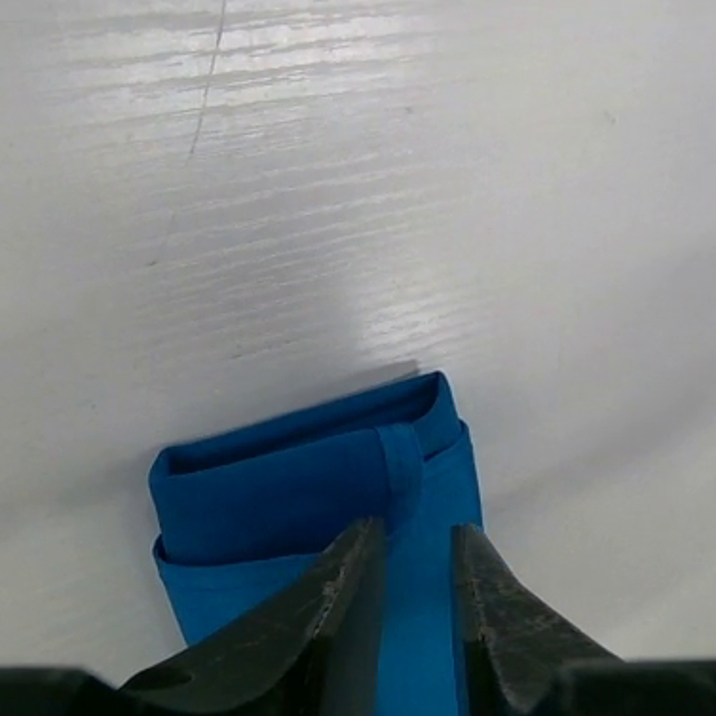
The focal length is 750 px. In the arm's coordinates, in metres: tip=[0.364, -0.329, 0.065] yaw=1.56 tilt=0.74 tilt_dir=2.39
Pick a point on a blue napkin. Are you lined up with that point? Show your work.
Blue napkin: at (251, 500)
Where the gripper would land if it went straight down: (354, 486)
Offset right in the picture: about -0.023 m
Offset up in the picture: about 0.000 m
Picture right, in the arm's axes = (cos(yaw), sin(yaw)) = (cos(1.56), sin(1.56)) = (0.011, 1.000)
Picture up, in the arm's axes = (-sin(yaw), cos(yaw)) = (-1.000, 0.011)
Move = offset right * picture right + offset up * picture up = -0.023 * (0.011, 1.000) + 0.000 * (-1.000, 0.011) = (0.000, -0.023) m
New position = tip + move = (0.364, -0.329) + (0.000, -0.023) = (0.364, -0.352) m
Length of the move = sqrt(0.000^2 + (-0.023)^2) = 0.023 m
Lined up (within 0.02 m)? 0.023 >= 0.02, so no
